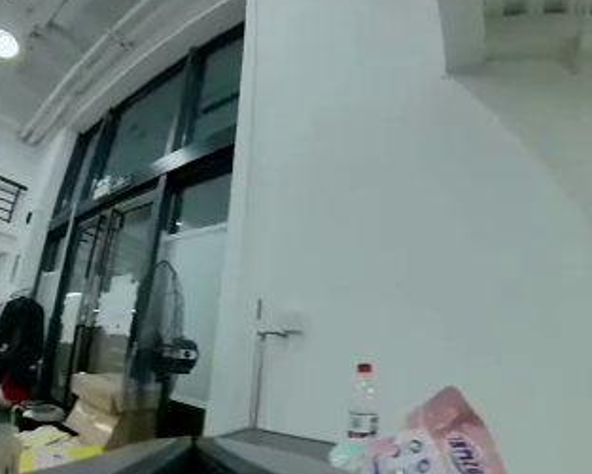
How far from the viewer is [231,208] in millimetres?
1507

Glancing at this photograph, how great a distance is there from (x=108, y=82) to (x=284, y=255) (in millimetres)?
3944

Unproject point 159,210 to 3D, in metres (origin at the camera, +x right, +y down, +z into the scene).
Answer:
(-1.076, -0.250, 2.157)

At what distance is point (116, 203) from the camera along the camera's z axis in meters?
2.522

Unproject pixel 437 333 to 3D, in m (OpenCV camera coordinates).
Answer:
(0.498, 0.304, 0.956)

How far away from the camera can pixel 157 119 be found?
2.999 m

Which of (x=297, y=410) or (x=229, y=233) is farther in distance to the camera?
(x=229, y=233)

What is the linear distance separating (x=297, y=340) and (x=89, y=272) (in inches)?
89.46

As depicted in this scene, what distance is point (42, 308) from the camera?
2.174 metres

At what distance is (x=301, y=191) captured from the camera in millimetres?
1381

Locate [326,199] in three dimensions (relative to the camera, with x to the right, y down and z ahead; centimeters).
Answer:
(13.3, -16.5, 131.5)

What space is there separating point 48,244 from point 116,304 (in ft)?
7.519

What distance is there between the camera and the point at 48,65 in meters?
3.164

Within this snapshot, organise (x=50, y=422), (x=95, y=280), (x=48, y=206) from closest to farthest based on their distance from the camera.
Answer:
1. (x=50, y=422)
2. (x=95, y=280)
3. (x=48, y=206)

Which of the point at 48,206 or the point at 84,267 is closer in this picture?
the point at 84,267

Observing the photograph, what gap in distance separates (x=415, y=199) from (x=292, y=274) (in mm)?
576

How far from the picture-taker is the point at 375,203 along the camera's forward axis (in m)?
1.225

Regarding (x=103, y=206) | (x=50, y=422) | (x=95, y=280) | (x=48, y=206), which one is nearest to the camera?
(x=50, y=422)

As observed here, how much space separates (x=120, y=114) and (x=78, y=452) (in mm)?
4408

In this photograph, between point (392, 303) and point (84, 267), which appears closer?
point (392, 303)

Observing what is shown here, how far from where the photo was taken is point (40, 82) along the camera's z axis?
10.914 ft

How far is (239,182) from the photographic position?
61.32 inches

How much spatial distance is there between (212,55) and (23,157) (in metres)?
3.874
